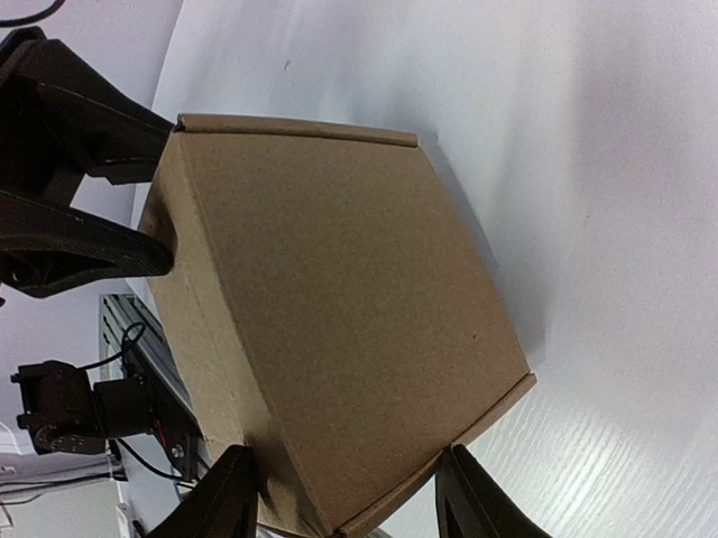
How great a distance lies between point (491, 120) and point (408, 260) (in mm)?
83

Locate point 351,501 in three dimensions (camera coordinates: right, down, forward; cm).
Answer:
(0.0, 5.0, 7.3)

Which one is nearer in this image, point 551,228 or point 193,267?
point 193,267

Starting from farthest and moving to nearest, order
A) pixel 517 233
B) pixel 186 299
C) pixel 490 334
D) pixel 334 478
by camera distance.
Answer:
pixel 517 233 > pixel 490 334 > pixel 186 299 > pixel 334 478

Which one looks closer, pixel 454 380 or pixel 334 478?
pixel 334 478

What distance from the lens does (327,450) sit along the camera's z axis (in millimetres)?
77

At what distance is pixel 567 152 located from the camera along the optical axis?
131 mm

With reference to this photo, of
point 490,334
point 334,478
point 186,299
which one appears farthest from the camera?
point 490,334

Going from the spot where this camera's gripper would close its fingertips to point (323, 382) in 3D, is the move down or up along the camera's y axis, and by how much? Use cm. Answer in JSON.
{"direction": "up", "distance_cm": 2.7}

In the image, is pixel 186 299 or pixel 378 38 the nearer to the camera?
pixel 186 299

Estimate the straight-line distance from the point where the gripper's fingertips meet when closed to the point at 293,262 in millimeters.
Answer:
55

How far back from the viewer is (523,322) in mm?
145

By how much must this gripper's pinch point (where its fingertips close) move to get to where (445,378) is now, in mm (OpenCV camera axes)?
(27, -21, 11)

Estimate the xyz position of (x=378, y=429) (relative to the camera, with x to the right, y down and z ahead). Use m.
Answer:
(0.006, 0.038, 0.085)

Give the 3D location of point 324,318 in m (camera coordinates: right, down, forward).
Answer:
(-0.006, 0.012, 0.092)

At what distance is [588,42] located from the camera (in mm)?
119

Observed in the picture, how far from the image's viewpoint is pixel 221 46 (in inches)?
12.21

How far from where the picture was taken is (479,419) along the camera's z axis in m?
0.104

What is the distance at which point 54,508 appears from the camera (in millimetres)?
459

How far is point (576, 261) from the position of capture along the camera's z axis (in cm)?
13.1

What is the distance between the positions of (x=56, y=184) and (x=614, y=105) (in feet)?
0.740

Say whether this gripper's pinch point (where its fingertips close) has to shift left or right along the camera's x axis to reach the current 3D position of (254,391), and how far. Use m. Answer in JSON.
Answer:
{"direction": "left", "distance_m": 0.020}

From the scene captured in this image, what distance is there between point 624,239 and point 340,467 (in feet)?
0.405

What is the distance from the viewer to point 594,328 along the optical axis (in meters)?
0.126

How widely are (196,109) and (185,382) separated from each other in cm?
30.7

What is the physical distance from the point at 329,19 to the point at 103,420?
40.1 centimetres

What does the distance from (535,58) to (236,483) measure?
18.6 centimetres
